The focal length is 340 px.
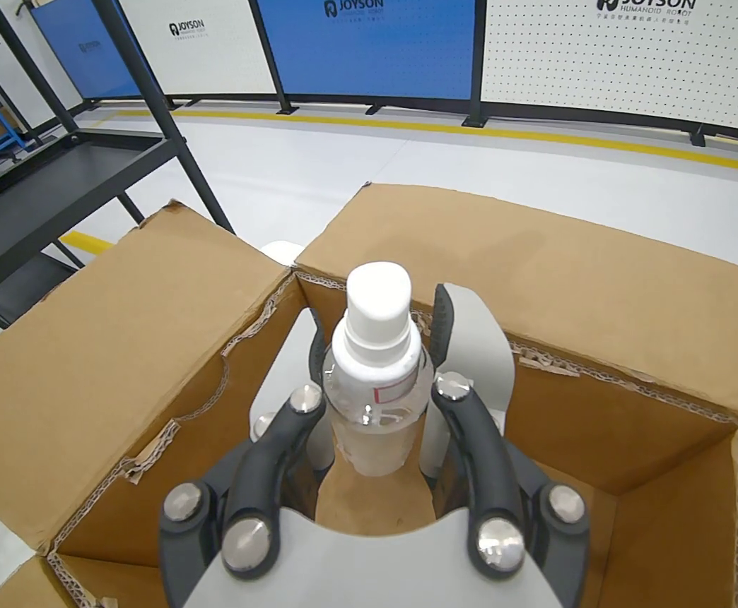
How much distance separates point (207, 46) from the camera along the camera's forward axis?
2.27m

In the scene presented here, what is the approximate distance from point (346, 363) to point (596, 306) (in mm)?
182

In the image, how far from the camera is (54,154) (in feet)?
2.02

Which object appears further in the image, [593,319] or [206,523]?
[593,319]

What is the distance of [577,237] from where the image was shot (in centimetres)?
23.6

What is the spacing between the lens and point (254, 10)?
2.00 m

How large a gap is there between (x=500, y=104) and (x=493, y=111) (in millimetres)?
55

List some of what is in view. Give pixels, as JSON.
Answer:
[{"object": "clear spray bottle", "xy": [375, 376]}]

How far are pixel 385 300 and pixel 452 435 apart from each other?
1.37 inches

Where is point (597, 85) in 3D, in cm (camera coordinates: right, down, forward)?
(119.3, -113.9, 162.0)

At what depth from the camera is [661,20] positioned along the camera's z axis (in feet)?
4.30

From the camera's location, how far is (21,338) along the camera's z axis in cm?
23.9

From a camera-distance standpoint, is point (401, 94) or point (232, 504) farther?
point (401, 94)

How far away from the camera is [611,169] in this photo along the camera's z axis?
1497 millimetres

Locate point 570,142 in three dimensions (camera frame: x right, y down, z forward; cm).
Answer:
(106.0, -84.7, 169.0)

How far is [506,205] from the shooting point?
0.27m

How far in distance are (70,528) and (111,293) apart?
15.1 cm

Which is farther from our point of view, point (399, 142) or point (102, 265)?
point (399, 142)
